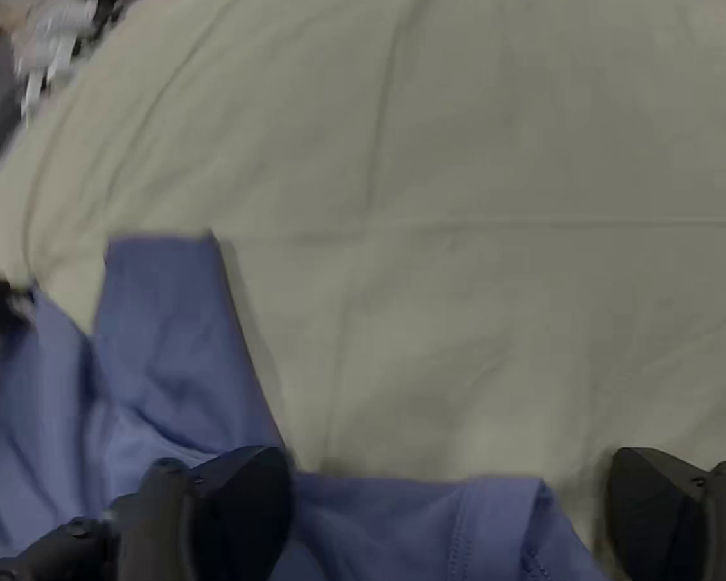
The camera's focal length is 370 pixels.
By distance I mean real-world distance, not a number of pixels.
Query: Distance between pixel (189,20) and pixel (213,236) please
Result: Roughly 338 mm in a straight line.
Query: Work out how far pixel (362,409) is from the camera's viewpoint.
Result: That's 110 mm.
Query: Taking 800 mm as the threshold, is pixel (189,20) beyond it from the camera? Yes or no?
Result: No.
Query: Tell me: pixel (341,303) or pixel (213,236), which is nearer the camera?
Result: It looks like pixel (341,303) is nearer.
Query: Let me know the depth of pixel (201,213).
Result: Around 168 mm.
